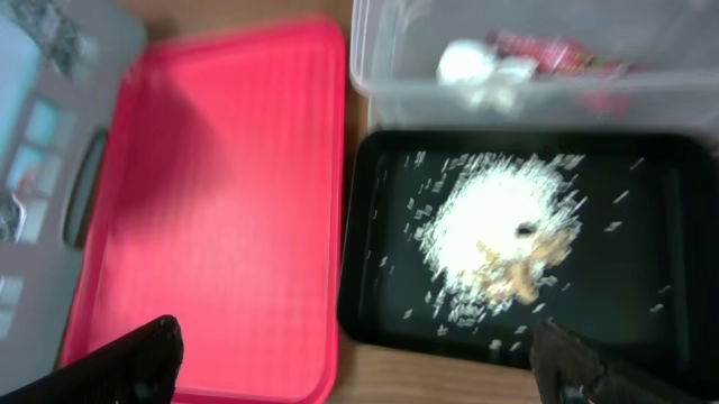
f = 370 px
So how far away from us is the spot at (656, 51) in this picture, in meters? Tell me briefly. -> Its depth is about 0.316 meters.
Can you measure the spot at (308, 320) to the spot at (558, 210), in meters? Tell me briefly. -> approx 0.240 meters
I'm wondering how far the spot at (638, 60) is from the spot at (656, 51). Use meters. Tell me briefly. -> Best guess: 0.016 meters.
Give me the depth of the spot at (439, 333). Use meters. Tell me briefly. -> Depth: 0.305 meters.
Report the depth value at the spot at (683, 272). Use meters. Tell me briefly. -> That's 0.272 meters.
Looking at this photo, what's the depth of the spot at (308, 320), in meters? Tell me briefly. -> 0.337 meters, roughly.
